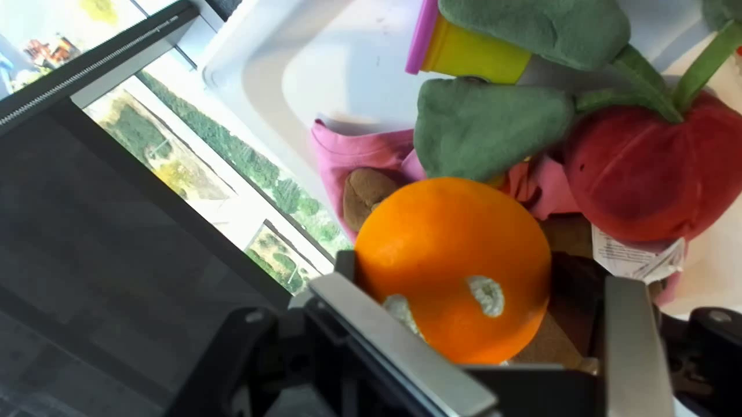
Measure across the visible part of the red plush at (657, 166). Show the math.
Real span ≈ 5.8 cm
Edge pixels: (648, 109), (669, 239)
Span in pixels = √((669 - 648)² + (239 - 109)²) = 132 px
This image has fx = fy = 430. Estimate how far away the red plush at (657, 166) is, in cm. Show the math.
Distance = focal length × real span / span in pixels = 430 × 5.8 / 132 = 18.9 cm
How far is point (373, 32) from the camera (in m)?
0.250
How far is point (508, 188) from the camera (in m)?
0.272
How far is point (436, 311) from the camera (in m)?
0.143
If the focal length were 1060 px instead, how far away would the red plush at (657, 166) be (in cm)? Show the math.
Distance = focal length × real span / span in pixels = 1060 × 5.8 / 132 = 46.6 cm
